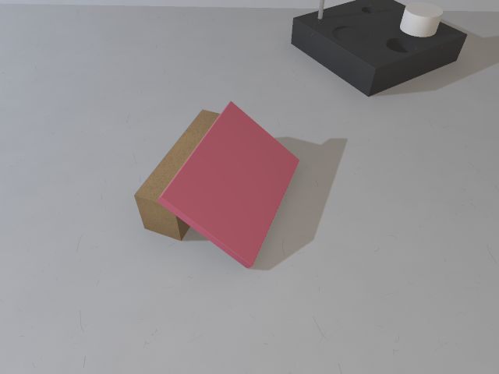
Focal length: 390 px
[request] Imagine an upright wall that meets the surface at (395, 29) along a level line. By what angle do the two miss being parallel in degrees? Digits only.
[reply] 89
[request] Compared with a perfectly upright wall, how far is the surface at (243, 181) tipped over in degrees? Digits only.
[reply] 55
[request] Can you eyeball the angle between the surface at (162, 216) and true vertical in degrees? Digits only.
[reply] 0
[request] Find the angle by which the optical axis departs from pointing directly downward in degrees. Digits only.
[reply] 43
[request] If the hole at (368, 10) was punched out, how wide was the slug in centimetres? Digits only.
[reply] 2.2
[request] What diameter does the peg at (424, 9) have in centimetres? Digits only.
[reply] 4.6
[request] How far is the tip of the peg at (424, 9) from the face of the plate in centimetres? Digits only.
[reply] 2.6
